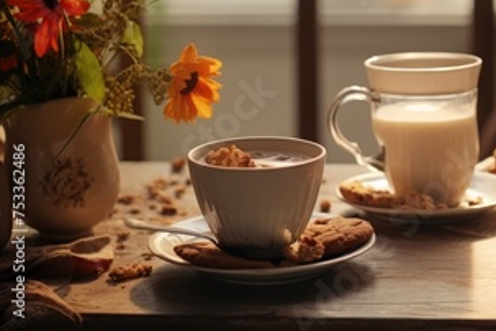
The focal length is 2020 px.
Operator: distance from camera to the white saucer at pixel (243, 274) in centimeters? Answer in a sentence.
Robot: The white saucer at pixel (243, 274) sits about 132 cm away.
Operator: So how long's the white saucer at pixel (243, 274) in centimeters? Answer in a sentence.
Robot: It measures roughly 14 cm.
